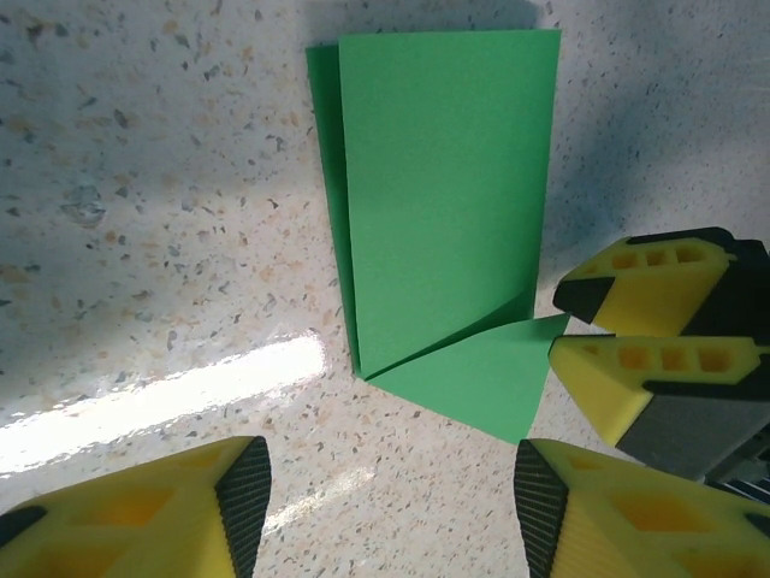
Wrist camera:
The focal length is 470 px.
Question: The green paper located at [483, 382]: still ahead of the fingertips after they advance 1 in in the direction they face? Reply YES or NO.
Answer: YES

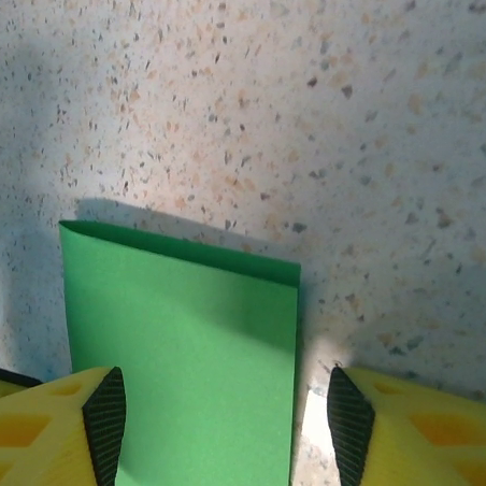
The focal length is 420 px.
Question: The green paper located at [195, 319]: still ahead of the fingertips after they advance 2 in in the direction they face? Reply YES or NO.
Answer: NO

